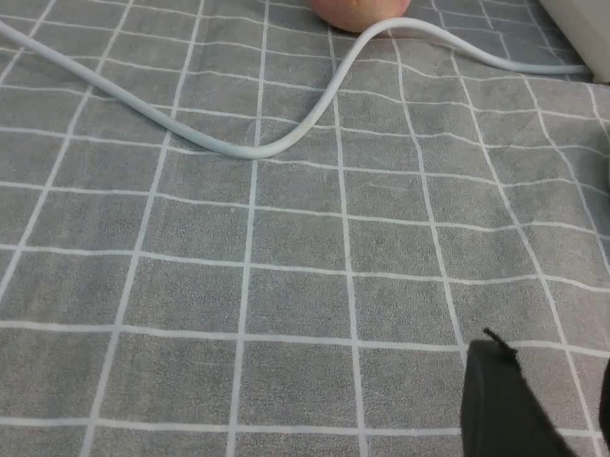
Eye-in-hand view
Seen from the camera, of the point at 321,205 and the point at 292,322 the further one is the point at 321,205.
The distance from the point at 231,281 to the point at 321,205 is 2.6 inches.
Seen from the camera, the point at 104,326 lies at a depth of 8.4 inches.
